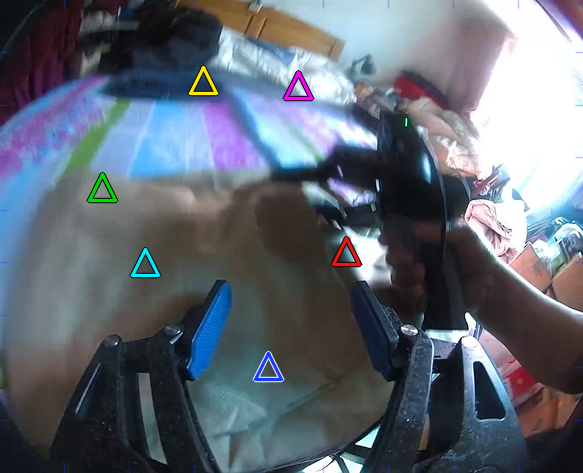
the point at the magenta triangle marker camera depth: 1.08 m
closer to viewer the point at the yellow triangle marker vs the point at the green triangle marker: the point at the green triangle marker
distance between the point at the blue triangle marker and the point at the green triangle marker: 0.24 m
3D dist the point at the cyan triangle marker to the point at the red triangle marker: 0.19 m
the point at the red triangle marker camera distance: 0.23 m
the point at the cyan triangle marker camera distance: 0.15 m
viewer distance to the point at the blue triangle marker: 0.14 m
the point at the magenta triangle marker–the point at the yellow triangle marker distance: 0.81 m
